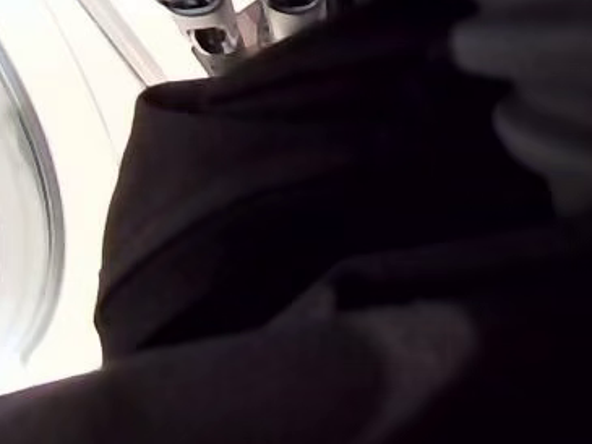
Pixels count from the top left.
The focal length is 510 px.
[INFO] camera-nearest of the point at (x=334, y=17) and the point at (x=579, y=148): the point at (x=579, y=148)
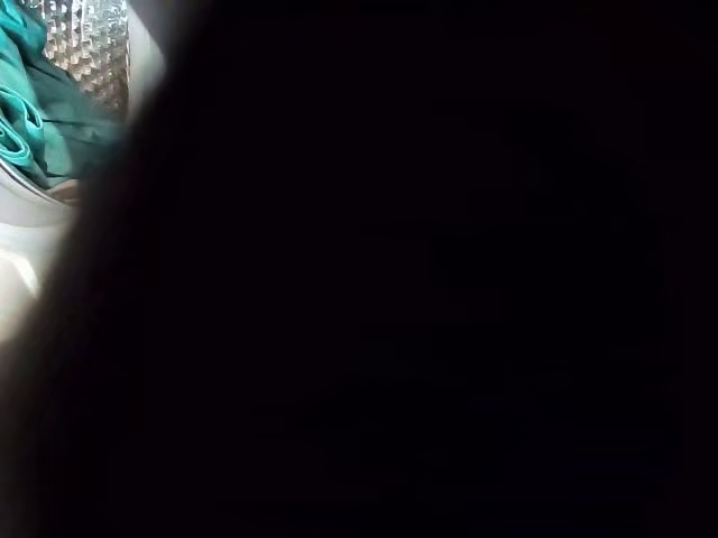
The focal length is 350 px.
[INFO] camera-nearest of the point at (x=21, y=377) and the point at (x=167, y=54): the point at (x=167, y=54)
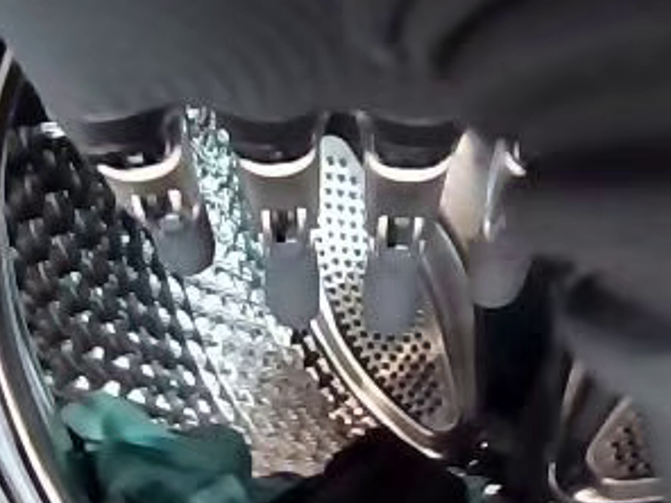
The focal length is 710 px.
[INFO] camera-nearest of the point at (x=633, y=318) and the point at (x=381, y=175): the point at (x=633, y=318)
